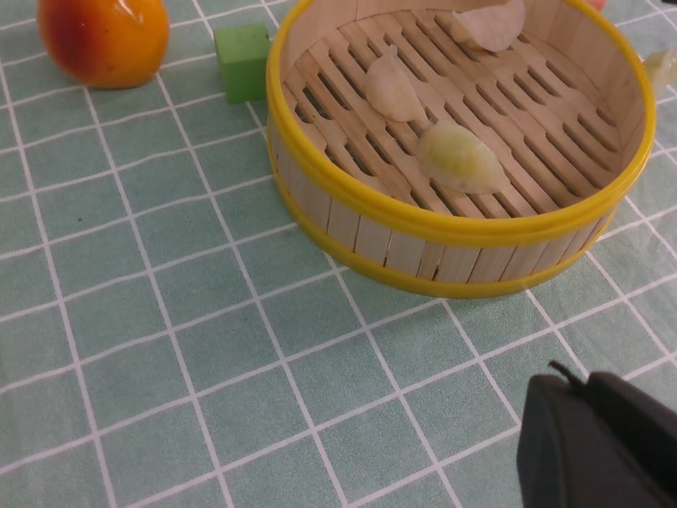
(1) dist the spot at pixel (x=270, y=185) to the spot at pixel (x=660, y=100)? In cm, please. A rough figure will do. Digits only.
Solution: 30
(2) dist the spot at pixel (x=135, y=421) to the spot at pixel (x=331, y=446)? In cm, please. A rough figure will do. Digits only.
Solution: 10
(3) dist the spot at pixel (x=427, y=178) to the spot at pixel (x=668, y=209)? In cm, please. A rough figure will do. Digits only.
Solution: 16
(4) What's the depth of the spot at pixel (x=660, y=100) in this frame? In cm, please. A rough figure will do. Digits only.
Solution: 47
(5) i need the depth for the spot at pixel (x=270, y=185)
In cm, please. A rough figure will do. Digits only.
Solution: 40
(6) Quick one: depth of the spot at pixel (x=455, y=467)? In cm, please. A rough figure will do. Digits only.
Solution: 31
